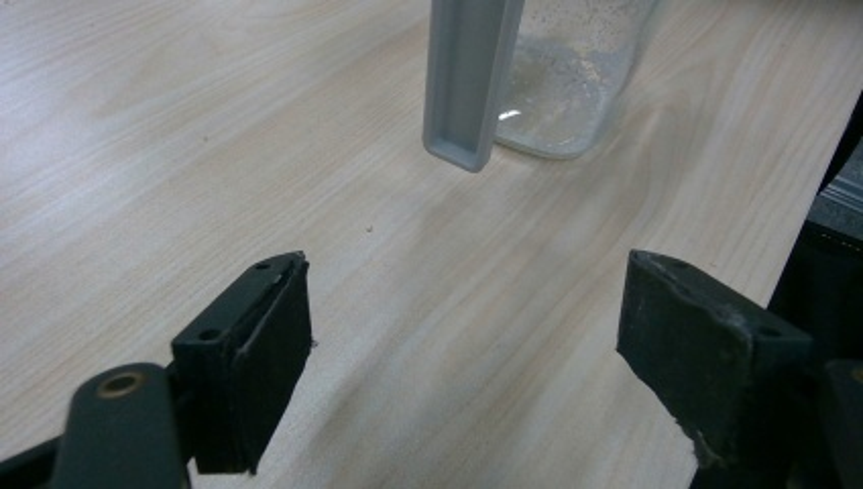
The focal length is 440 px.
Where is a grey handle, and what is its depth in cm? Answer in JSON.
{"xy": [475, 25], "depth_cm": 11.0}
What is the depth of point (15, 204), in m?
0.156
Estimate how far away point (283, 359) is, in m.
0.083
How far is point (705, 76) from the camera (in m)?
0.212
